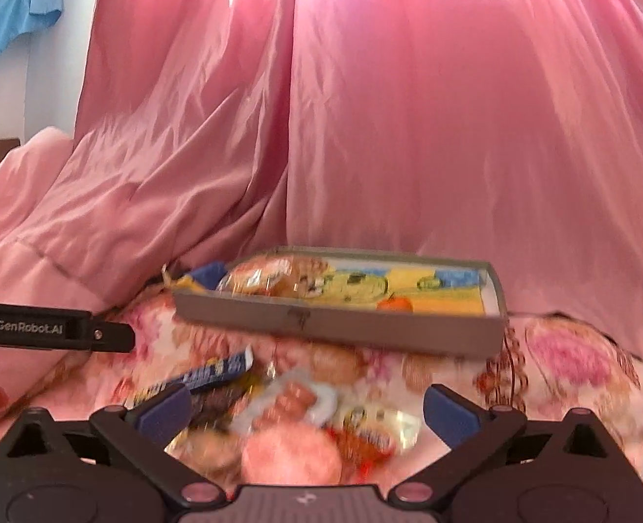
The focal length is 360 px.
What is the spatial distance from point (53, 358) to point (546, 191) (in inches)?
28.82

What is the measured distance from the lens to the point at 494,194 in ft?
1.714

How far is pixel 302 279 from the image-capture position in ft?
1.215

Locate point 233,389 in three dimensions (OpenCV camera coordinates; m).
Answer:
(-0.083, 0.120, 0.320)

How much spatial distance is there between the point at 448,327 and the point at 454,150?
14.00 inches

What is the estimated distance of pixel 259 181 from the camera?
60.3cm

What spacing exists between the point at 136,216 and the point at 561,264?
647mm

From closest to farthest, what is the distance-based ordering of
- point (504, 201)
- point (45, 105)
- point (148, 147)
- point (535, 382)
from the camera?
1. point (535, 382)
2. point (504, 201)
3. point (148, 147)
4. point (45, 105)

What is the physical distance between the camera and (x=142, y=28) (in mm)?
649

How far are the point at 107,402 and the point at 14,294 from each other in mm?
173

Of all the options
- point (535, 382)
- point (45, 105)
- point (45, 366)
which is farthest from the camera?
point (45, 105)

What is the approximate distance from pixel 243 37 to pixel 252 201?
0.347m

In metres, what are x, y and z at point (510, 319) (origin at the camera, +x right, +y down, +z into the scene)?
(0.202, 0.057, 0.347)

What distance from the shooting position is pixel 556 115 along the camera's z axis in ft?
1.572

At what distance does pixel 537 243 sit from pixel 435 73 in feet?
1.029

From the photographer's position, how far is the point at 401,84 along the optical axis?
0.511 m

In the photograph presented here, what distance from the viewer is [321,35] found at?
49.6 cm

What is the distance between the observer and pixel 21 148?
0.590 metres

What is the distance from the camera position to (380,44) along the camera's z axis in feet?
1.617

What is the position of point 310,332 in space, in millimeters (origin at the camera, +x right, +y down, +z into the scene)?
(-10, 65, 328)

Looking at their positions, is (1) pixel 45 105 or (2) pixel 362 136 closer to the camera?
(2) pixel 362 136

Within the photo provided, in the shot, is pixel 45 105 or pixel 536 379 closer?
pixel 536 379

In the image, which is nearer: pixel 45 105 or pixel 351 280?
pixel 351 280
